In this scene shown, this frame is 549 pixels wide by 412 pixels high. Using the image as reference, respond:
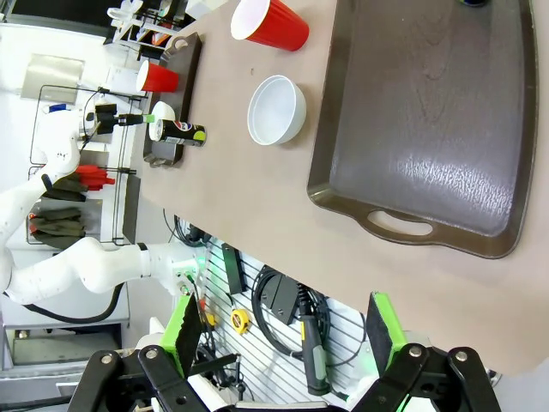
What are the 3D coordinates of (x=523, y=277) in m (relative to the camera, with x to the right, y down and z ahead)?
(0.256, 0.067, 0.242)

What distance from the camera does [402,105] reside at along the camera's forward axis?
1.152ft

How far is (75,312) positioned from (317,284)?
15.523 ft

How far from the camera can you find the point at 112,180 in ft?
12.61

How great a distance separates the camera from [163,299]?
11.003 ft

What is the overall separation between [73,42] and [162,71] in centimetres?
376.0

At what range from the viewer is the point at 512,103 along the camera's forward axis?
0.25 metres

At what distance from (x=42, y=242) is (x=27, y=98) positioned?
1.91 m

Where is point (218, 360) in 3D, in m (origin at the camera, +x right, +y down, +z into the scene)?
(-0.138, 0.361, 0.691)

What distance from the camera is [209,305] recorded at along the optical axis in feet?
3.18

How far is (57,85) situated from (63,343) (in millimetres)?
3917

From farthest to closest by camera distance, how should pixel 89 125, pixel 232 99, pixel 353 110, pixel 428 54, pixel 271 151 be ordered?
pixel 89 125 > pixel 232 99 > pixel 271 151 > pixel 353 110 > pixel 428 54

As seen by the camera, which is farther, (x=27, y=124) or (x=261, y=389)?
(x=27, y=124)

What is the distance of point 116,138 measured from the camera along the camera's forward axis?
3815 mm

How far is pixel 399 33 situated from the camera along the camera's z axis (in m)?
0.35

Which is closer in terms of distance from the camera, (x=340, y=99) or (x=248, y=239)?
(x=340, y=99)

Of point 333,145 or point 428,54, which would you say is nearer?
point 428,54

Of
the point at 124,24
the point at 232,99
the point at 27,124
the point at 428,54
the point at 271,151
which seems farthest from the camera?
the point at 27,124

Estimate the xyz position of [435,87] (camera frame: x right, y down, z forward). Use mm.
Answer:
(191, -150, 316)

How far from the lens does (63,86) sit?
10.411 feet

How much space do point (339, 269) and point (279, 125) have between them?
26.3 centimetres

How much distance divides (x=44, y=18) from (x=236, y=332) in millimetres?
4501

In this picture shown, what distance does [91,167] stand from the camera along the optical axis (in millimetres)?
3565
